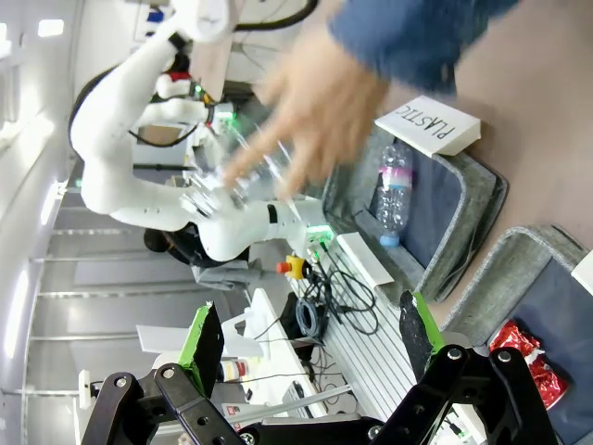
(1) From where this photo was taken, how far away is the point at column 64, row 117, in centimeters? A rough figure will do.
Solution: ~405 cm.
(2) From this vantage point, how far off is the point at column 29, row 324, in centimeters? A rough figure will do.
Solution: ~243 cm.
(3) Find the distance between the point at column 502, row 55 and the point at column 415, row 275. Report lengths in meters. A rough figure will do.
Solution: ~0.37 m.
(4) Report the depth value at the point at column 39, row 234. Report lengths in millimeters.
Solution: ~3279 mm.
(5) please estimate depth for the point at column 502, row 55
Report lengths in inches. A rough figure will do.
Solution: ~15 in.
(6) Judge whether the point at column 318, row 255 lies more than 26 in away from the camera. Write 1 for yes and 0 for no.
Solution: 1
